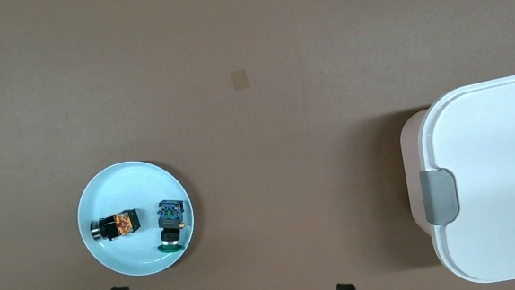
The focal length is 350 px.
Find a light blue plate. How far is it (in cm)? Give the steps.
Pixel: (127, 184)
Opposite edges: (78, 218), (193, 218)
Apparent size = 193 - 78 = 115 px
Real size ≈ 18.4 cm
Depth = focal length * real size / apparent size = 350 * 18.4 / 115 = 56.0 cm
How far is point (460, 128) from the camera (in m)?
0.388
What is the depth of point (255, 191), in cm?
55.9
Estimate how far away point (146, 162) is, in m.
0.558
